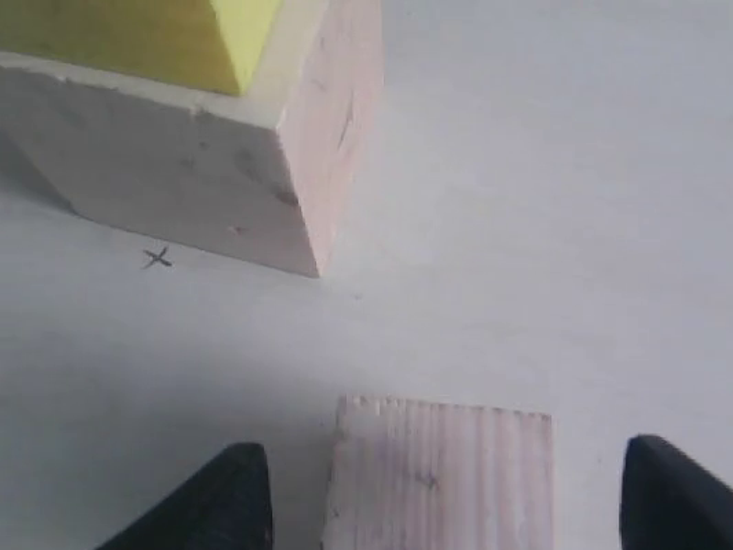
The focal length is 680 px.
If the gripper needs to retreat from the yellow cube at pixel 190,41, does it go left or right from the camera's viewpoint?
Right
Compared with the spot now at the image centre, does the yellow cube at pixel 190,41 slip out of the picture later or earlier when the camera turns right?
Earlier
